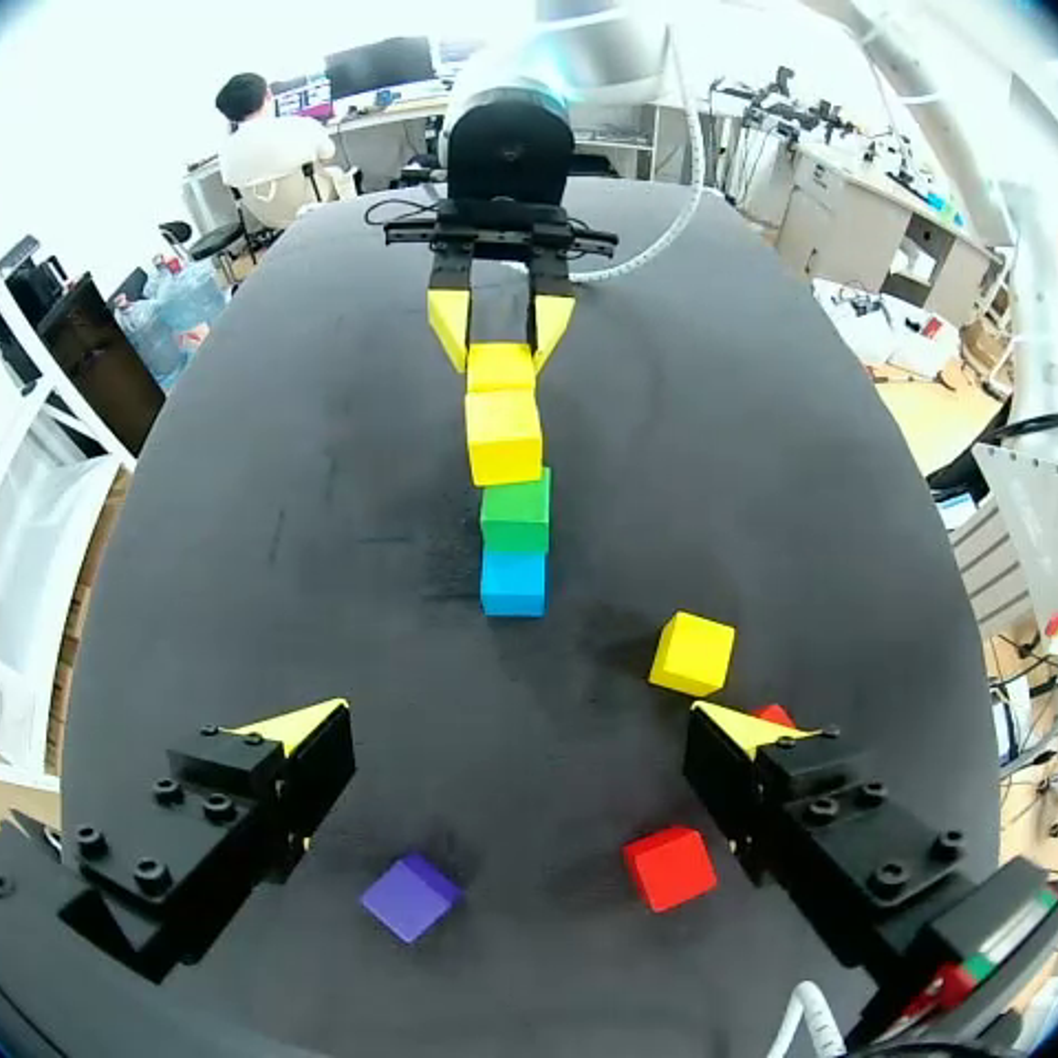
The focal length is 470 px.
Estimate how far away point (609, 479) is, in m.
0.282
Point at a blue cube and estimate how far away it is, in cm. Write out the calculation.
Pixel: (512, 578)
Edges: (481, 583), (545, 583)
Span in the image = 545 - 481 = 64 px
Physical span: about 3.0 cm
Distance from the camera = focal length * physical span / span in the image = 470 * 3.0 / 64 = 22.0 cm
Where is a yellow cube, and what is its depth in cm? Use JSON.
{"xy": [695, 649], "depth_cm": 20.0}
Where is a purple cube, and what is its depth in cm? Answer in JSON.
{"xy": [411, 898], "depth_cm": 14.9}
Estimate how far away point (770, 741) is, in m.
0.077
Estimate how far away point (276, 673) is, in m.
0.227
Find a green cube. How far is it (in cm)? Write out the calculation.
Pixel: (512, 508)
Edges: (515, 483), (515, 552)
Span in the image = 552 - 483 = 69 px
Physical span: about 3.2 cm
Distance from the camera = focal length * physical span / span in the image = 470 * 3.2 / 69 = 21.8 cm
